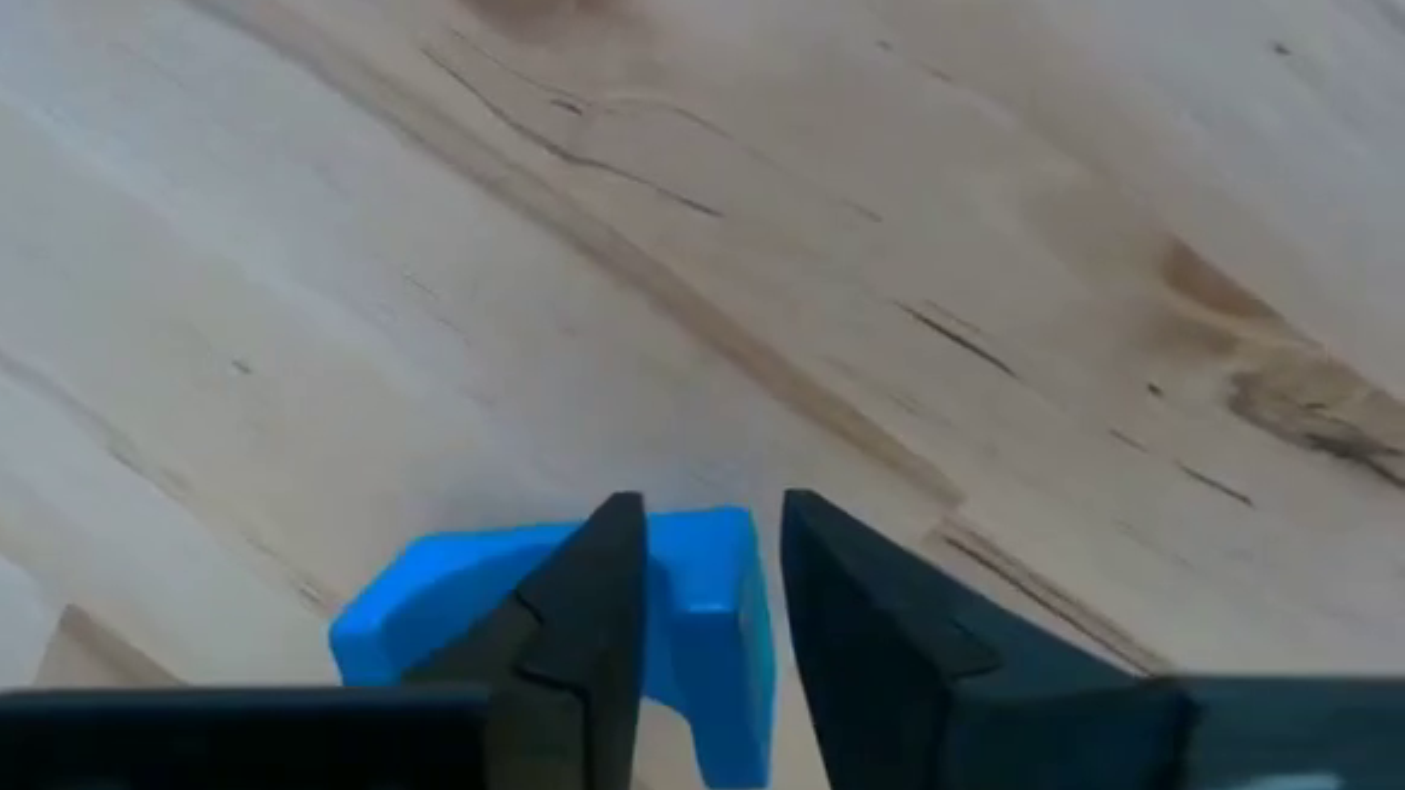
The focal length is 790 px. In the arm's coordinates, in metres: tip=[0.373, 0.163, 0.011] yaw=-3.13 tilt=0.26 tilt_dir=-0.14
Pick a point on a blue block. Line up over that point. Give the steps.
Blue block: pixel (710, 585)
Where the gripper would land: (721, 523)
Offset right in the picture ≈ 0.000 m
Offset up in the picture ≈ -0.004 m
Picture right, in the arm's axes = (cos(yaw), sin(yaw)) = (cos(-3.13), sin(-3.13)) = (-1.000, -0.012)
Picture up, in the arm's axes = (-sin(yaw), cos(yaw)) = (0.012, -1.000)
Move = offset right * picture right + offset up * picture up = 0.000 * (-1.000, -0.012) + (-0.004) * (0.012, -1.000) = (0.000, 0.004) m
Goal = tip + move = (0.373, 0.163) + (0.000, 0.004) = (0.373, 0.167) m
Distance to move = sqrt(0.000^2 + 0.004^2) = 0.004 m
Lined up before the move (within 0.02 m)? 0.004 < 0.02, so yes
